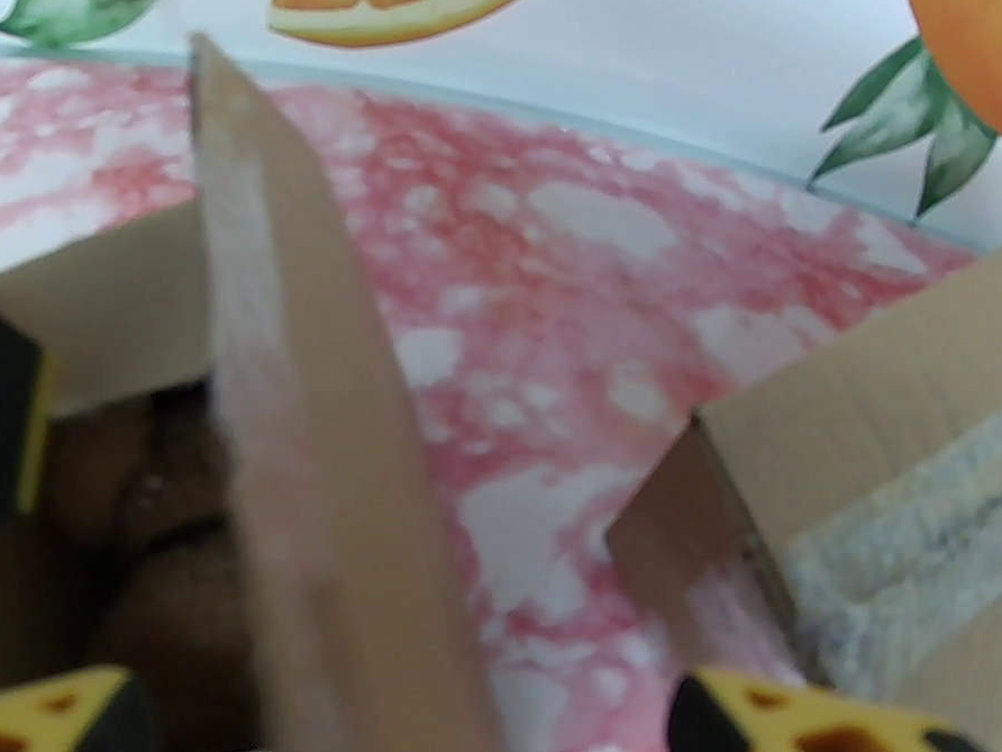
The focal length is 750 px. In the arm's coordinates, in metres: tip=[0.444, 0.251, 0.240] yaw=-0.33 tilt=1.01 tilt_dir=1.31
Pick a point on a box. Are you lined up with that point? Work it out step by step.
Box: at (943, 497)
Where the gripper would land if it went straight down: (473, 743)
Error right in the image ≈ 0.132 m
Error up in the image ≈ 0.042 m
Image right, in the arm's axes = (cos(yaw), sin(yaw)) = (cos(-0.33), sin(-0.33)) = (0.946, -0.324)
Image up, in the arm's axes = (-sin(yaw), cos(yaw)) = (0.324, 0.946)
Move = error right × image right + error up × image up = 0.132 × (0.946, -0.324) + 0.042 × (0.324, 0.946) = (0.138, -0.003) m
Goal = tip + move = (0.444, 0.251) + (0.138, -0.003) = (0.582, 0.248) m
Distance to move = √(0.138² + (-0.003)²) = 0.138 m
Lined up (within 0.02 m)? 0.138 ≥ 0.02, so no
